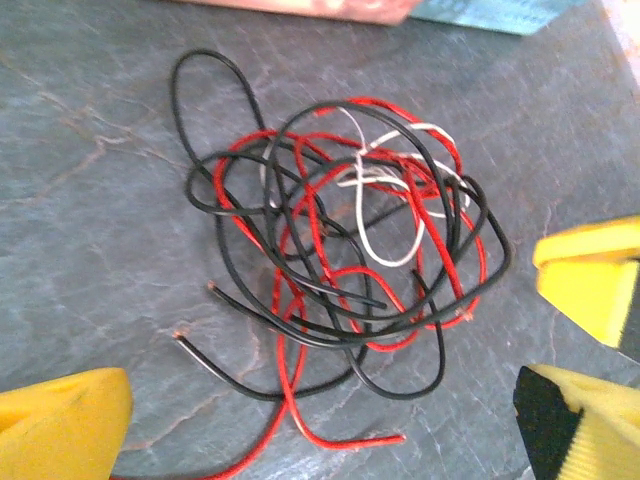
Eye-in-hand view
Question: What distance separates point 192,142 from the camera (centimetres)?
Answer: 19.9

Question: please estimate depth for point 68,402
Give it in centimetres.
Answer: 7.4

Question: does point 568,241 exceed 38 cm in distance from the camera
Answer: no

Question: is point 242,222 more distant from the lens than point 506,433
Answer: no

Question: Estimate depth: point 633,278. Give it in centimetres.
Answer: 13.9

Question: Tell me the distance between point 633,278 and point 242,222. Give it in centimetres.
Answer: 15.5

